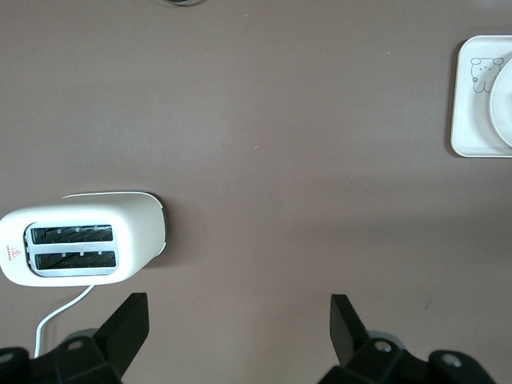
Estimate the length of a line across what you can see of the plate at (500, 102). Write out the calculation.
Actual span ≈ 12.3 cm
Edge pixels: (500, 70), (500, 138)
Span in pixels = 138 − 70 = 68 px
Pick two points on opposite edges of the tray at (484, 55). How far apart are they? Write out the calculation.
Actual span ≈ 22.2 cm
Edge pixels: (481, 36), (481, 156)
Span in pixels = 156 − 36 = 120 px
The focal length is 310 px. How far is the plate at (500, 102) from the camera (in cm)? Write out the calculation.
Depth = focal length × actual span ÷ span in pixels = 310 × 12.3 ÷ 68 = 56.1 cm
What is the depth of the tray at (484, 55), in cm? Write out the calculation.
Depth = focal length × actual span ÷ span in pixels = 310 × 22.2 ÷ 120 = 57.4 cm
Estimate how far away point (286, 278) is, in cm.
64.0
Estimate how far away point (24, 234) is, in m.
0.486
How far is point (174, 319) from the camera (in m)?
0.657
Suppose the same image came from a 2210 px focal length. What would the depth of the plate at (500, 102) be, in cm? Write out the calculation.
Depth = focal length × actual span ÷ span in pixels = 2210 × 12.3 ÷ 68 = 399.8 cm
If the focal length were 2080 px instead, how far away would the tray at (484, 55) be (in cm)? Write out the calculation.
Depth = focal length × actual span ÷ span in pixels = 2080 × 22.2 ÷ 120 = 384.8 cm
